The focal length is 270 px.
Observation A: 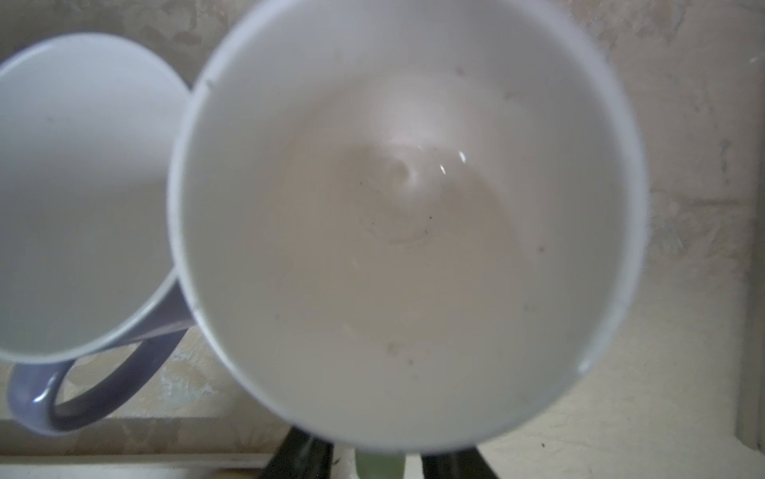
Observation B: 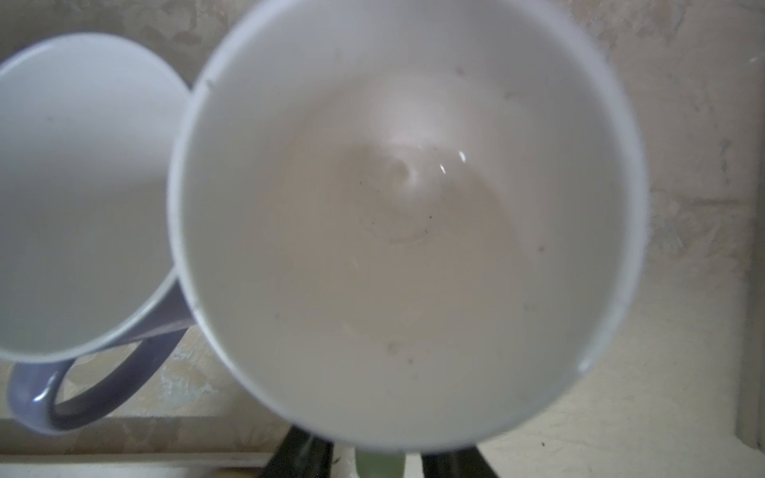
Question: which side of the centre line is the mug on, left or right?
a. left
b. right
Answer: a

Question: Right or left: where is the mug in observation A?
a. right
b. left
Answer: b

